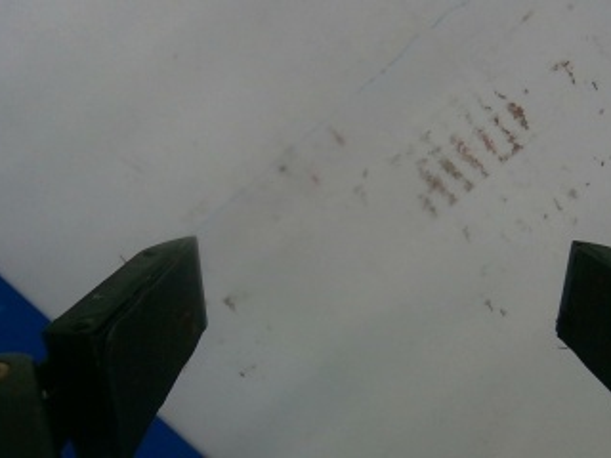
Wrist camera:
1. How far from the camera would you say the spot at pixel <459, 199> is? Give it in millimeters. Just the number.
219
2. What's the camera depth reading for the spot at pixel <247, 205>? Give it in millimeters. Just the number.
214
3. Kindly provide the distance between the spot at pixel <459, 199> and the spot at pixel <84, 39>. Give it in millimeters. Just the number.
198
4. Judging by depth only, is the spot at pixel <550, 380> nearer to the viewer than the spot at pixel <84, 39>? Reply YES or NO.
NO
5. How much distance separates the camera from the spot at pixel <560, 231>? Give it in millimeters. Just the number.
226
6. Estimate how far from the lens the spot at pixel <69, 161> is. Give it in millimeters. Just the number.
205
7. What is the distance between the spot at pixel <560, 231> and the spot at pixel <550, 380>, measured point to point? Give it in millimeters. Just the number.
93
